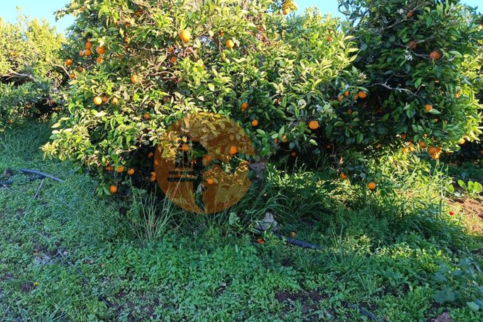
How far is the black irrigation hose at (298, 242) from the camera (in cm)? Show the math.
Edges: (277, 236), (321, 249)
Real size ≈ 37.4 cm
Apparent size = √((321 − 277)² + (249 − 236)²) = 46 px
Focal length ≈ 360 px
Depth = focal length × real size / apparent size = 360 × 37.4 / 46 = 292.7 cm
